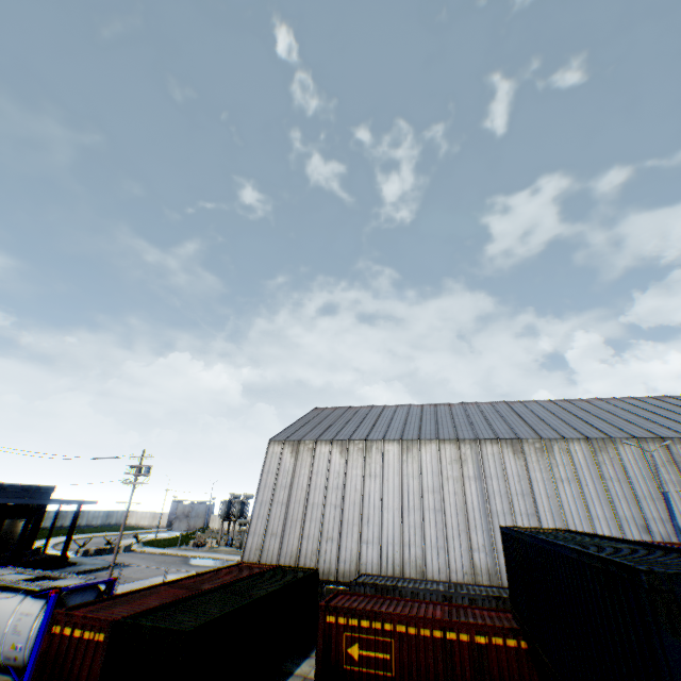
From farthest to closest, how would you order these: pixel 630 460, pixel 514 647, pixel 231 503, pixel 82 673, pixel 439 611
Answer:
pixel 231 503, pixel 630 460, pixel 439 611, pixel 514 647, pixel 82 673

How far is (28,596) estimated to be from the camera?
46.6 feet

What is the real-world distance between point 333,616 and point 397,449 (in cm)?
1466

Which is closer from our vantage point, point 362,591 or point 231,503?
point 362,591

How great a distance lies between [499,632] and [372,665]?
4640 mm

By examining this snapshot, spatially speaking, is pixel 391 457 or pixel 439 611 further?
pixel 391 457

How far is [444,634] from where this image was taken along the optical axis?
1211 centimetres

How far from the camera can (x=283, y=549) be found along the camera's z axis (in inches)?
963

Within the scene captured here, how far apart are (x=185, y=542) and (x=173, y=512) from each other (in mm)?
25393

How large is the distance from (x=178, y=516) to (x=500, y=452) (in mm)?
77634

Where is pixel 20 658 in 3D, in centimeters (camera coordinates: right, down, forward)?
(-1222, 1213, 1301)

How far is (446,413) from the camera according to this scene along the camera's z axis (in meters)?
34.2

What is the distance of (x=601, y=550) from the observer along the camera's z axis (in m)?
6.97

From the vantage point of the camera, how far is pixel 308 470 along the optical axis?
2766cm

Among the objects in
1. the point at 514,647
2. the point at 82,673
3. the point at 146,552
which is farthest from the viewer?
the point at 146,552

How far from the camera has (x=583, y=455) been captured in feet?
76.6

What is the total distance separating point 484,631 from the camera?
38.9 feet

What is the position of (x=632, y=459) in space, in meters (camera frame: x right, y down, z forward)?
(19.31, 7.85, 22.52)

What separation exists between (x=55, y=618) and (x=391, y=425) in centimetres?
2493

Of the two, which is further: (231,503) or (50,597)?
(231,503)

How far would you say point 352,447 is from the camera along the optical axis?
91.7ft

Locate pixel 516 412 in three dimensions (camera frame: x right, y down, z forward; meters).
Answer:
(16.71, 6.82, 32.31)

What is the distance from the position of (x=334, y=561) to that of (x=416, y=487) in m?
7.51
